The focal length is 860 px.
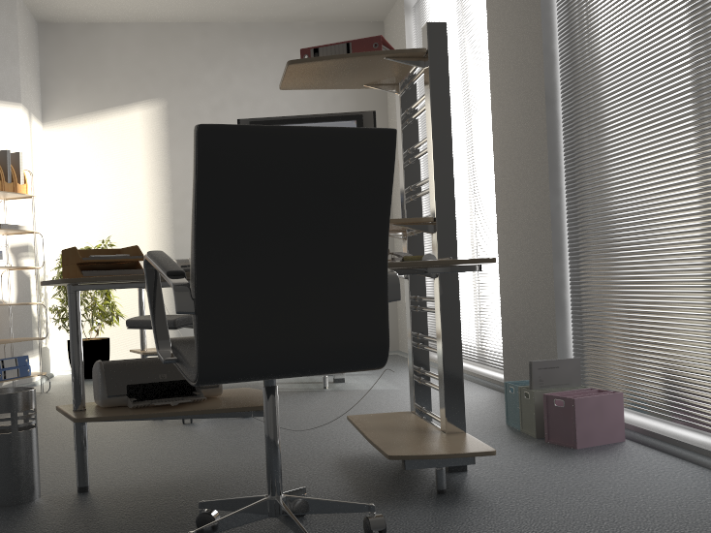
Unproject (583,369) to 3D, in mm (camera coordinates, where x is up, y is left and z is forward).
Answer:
(-484, -1068, 4044)

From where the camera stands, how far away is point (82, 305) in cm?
674

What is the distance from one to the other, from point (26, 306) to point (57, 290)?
86cm

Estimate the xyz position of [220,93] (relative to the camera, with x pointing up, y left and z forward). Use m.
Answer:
(1.51, 1.18, 7.51)

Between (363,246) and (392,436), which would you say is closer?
(363,246)

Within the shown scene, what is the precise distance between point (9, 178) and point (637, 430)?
4.37 metres

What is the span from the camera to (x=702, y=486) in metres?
2.65

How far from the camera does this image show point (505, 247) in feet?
15.9

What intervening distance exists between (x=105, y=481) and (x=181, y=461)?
1.19ft

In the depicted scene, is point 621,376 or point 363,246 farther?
point 621,376

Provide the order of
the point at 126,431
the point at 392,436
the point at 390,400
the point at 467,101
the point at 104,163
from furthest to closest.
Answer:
the point at 104,163 > the point at 467,101 > the point at 390,400 > the point at 126,431 > the point at 392,436

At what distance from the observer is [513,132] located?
4.63 metres

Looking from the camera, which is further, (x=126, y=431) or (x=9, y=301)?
(x=9, y=301)

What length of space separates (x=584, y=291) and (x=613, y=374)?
0.44m

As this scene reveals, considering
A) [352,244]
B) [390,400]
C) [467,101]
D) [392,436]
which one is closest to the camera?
[352,244]

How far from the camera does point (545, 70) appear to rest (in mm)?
4195

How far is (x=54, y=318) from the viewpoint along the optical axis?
6674 mm

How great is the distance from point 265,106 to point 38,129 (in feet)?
6.31

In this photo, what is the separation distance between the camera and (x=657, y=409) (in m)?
3.39

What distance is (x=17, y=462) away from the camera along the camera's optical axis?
278 cm

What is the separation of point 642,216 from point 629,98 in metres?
0.49

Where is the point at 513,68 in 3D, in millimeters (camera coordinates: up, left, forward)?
(1050, -839, 4597)

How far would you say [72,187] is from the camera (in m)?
7.28
